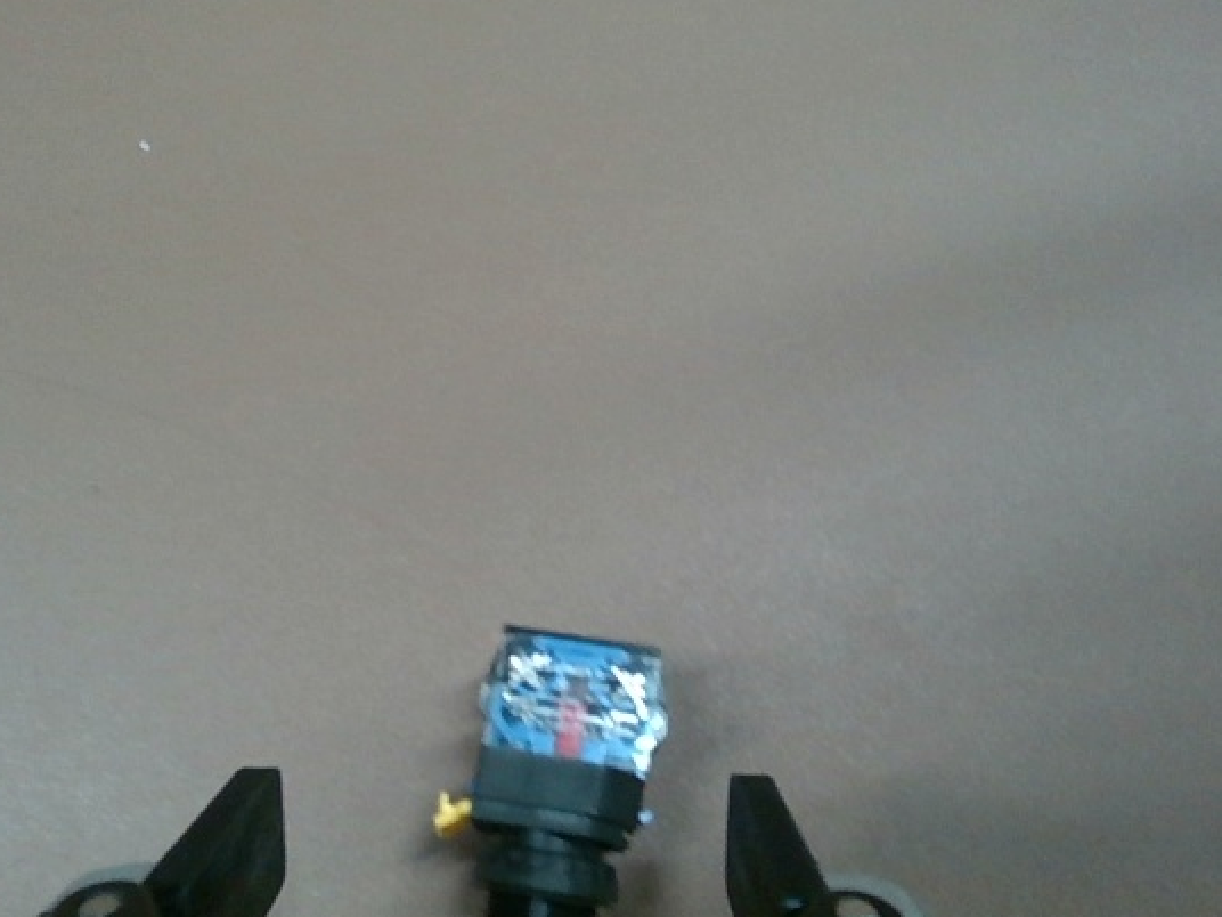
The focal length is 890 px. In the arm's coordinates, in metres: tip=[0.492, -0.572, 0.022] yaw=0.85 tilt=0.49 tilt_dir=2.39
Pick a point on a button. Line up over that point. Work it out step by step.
Button: at (502, 797)
Where the gripper would land: (505, 839)
Error right in the picture ≈ -0.001 m
Error up in the picture ≈ 0.007 m
Picture right, in the arm's axes = (cos(yaw), sin(yaw)) = (cos(0.85), sin(0.85)) = (0.660, 0.751)
Picture up, in the arm's axes = (-sin(yaw), cos(yaw)) = (-0.751, 0.660)
Move = error right * picture right + error up * picture up = -0.001 * (0.660, 0.751) + 0.007 * (-0.751, 0.660) = (-0.006, 0.004) m
New position = tip + move = (0.492, -0.572) + (-0.006, 0.004) = (0.486, -0.568) m
Distance to move = sqrt((-0.006)^2 + 0.004^2) = 0.007 m
Lined up already (within 0.02 m)? 0.007 < 0.02, so yes
